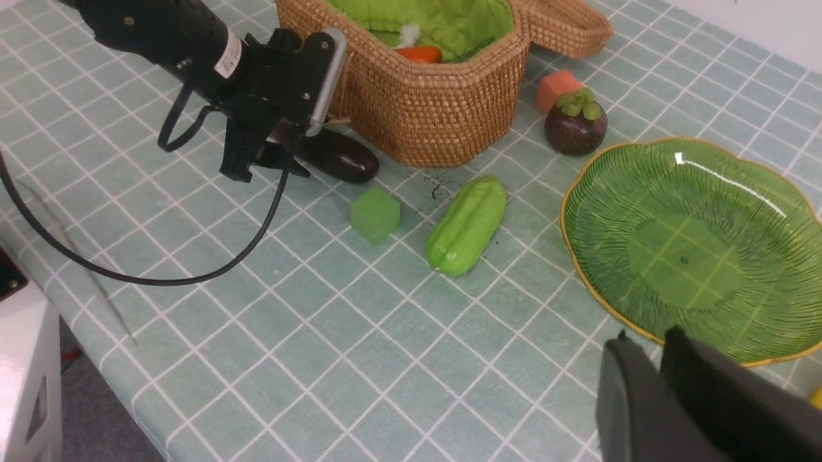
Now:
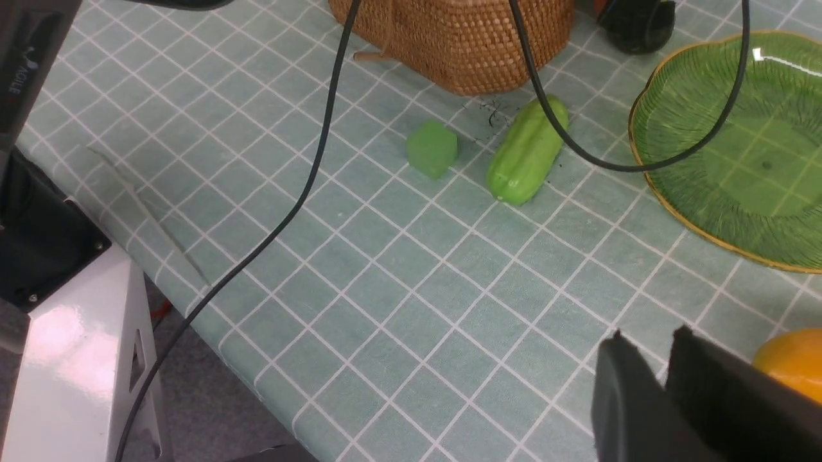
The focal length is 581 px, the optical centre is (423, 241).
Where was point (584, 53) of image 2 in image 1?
[524, 140]
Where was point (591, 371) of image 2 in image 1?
[513, 449]
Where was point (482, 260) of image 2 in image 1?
[415, 329]
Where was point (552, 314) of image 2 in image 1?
[480, 388]
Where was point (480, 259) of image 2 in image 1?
[414, 328]
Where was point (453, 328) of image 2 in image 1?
[381, 397]
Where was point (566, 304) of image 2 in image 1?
[494, 379]
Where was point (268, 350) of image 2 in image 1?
[184, 409]
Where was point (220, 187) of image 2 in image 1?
[153, 234]
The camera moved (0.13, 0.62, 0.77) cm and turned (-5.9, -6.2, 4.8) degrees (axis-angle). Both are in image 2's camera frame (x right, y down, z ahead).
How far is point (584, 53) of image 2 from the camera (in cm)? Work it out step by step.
In image 1: (524, 140)
Lens distortion: small
With the camera's turn undone = (524, 140) rotated by (5.9, 6.2, -4.8) degrees = (582, 62)
Shift in y = 62 - 53 = 9 px, too small to triangulate
Estimated depth ≈ 61.6 cm
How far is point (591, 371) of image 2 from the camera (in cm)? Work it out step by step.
In image 1: (513, 449)
Lens distortion: small
With the camera's turn undone = (513, 449) rotated by (5.9, 6.2, -4.8) degrees = (590, 377)
Shift in y = 377 - 371 = 6 px, too small to triangulate
Estimated depth ≈ 45.2 cm
